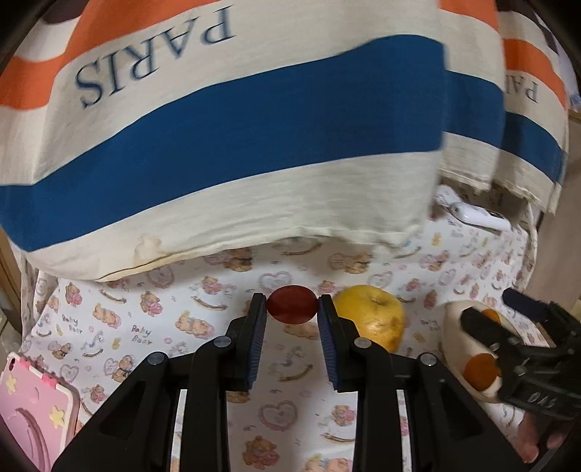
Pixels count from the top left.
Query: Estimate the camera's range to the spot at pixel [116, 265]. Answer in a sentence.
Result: I'd say 13.4 centimetres.
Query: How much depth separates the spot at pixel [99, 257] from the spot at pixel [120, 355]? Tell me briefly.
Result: Roughly 5.0 centimetres.
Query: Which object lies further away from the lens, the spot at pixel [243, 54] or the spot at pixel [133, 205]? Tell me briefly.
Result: Farther: the spot at pixel [133, 205]
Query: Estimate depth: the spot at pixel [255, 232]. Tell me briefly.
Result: About 14.5 centimetres.
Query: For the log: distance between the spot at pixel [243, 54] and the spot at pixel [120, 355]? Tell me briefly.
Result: ~31.0 centimetres
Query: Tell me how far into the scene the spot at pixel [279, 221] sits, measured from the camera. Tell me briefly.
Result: Looks like 14.2 centimetres.
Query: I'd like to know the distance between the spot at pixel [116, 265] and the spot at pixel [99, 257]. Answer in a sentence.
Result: I'd say 1.9 centimetres.
